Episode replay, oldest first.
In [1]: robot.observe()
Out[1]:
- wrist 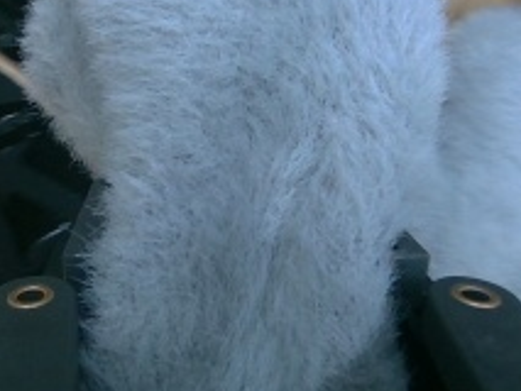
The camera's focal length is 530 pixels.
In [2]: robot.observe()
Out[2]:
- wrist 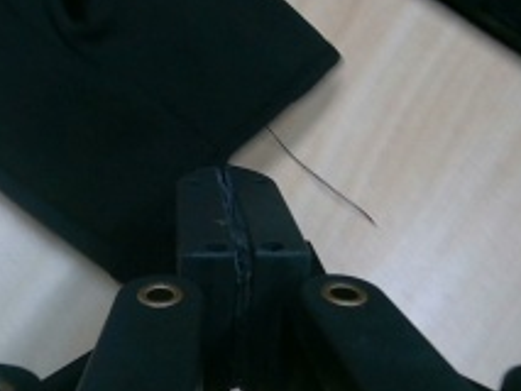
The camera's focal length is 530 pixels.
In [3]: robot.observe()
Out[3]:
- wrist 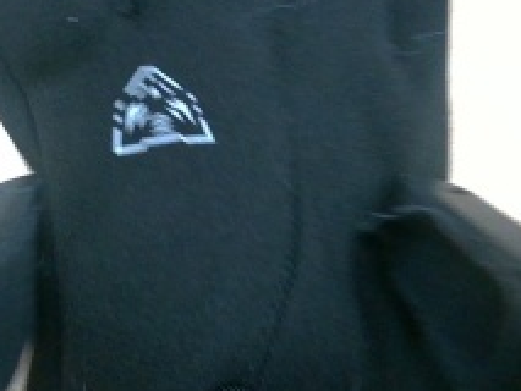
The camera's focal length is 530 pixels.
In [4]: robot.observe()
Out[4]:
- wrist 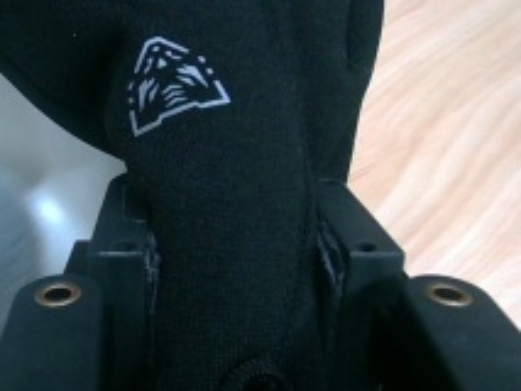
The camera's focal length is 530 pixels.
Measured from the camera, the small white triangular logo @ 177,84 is 9.4 centimetres away.
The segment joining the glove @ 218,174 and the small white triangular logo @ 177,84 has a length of 1.9 centimetres.
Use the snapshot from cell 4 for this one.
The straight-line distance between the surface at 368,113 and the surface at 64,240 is 19.4 centimetres.
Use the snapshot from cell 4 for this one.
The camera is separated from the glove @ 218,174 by 8.9 centimetres.
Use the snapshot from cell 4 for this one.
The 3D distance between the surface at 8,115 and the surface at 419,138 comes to 23.3 centimetres.
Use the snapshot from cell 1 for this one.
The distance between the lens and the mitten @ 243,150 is 8.3 centimetres.
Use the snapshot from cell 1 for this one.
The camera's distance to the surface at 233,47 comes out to 8.4 centimetres.
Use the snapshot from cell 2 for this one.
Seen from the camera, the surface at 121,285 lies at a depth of 12.4 centimetres.
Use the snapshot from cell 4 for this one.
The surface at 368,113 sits 33.2 centimetres from the camera.
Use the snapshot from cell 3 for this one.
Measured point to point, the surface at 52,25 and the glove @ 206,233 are 5.7 centimetres apart.
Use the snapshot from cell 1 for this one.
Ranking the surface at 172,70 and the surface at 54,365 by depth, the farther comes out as the surface at 172,70.
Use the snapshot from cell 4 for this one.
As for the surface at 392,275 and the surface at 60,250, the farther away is the surface at 60,250.
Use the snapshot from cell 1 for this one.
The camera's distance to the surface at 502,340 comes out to 7.1 centimetres.
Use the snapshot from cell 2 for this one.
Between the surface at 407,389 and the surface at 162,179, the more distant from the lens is the surface at 162,179.
